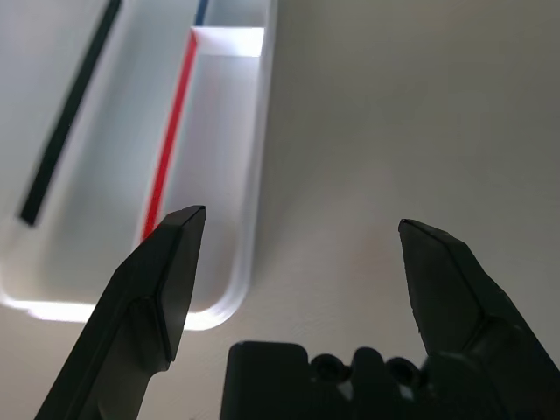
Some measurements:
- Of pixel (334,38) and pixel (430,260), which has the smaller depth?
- Pixel (430,260)
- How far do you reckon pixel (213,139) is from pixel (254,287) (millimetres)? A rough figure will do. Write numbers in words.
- Sixty-nine millimetres
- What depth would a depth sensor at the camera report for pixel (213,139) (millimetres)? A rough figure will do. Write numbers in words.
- One hundred fifty-five millimetres
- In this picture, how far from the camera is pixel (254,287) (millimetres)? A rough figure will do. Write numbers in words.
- One hundred twenty-seven millimetres
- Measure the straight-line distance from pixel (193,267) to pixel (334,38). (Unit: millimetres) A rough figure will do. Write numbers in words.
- One hundred forty-nine millimetres
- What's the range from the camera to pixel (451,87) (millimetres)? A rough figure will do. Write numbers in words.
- One hundred sixty-five millimetres
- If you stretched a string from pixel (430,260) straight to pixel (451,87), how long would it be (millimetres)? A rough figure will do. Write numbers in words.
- One hundred six millimetres
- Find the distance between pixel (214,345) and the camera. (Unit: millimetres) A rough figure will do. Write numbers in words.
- One hundred nineteen millimetres
